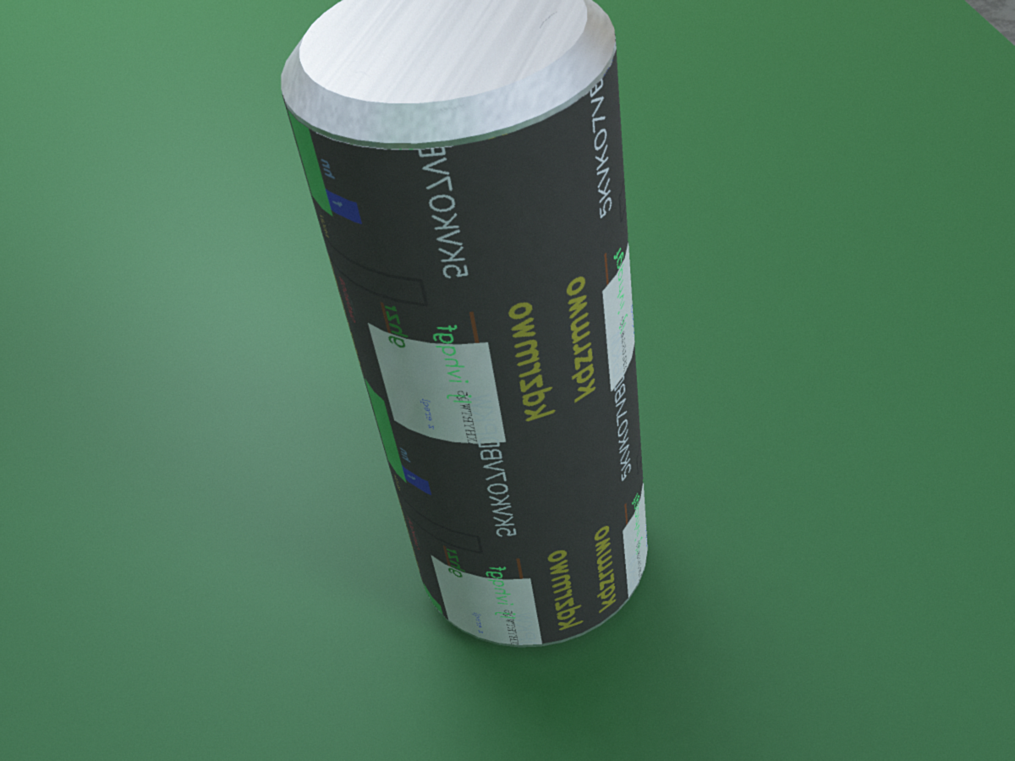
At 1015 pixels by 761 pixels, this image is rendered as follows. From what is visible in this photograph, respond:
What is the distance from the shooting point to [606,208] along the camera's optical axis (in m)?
0.183

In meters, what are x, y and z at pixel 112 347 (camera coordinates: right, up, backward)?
(-0.120, 0.010, -0.346)

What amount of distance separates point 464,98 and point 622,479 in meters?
0.093

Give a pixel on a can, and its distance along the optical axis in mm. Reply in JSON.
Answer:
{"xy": [486, 293], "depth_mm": 179}

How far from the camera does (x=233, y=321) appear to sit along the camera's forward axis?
348mm

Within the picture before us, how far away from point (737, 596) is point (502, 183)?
0.127 meters

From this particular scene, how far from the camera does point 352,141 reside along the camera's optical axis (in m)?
0.164

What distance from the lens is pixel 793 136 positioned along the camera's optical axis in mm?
384

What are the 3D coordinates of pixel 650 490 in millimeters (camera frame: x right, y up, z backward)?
(35, -27, -279)

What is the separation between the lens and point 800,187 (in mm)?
362

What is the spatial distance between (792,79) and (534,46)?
10.55 inches

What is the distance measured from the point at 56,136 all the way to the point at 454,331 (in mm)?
325

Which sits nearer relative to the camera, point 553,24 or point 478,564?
point 553,24

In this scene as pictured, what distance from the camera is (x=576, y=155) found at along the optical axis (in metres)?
0.171

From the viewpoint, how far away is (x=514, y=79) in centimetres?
16.2

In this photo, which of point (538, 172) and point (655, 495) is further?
point (655, 495)

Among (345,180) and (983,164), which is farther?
(983,164)

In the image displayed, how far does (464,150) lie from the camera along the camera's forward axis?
0.161 meters
